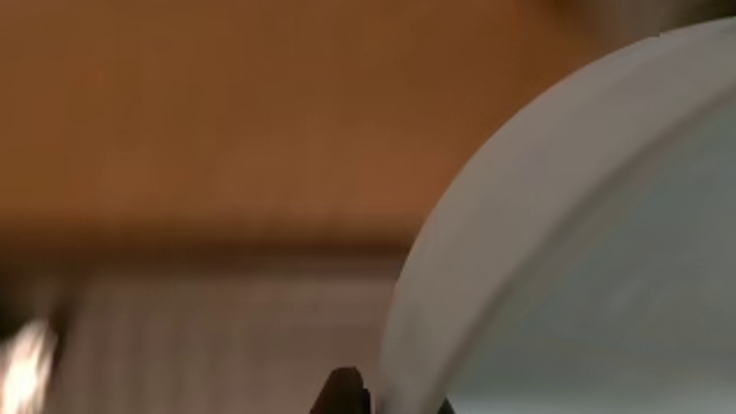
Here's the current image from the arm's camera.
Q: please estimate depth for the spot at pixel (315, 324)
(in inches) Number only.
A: 12.3
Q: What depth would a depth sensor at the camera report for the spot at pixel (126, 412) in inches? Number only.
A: 12.8
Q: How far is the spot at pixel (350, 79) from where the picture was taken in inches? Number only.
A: 12.4
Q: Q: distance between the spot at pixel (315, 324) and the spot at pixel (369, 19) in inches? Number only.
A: 5.1
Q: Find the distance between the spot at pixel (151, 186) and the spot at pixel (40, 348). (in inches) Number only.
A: 3.3
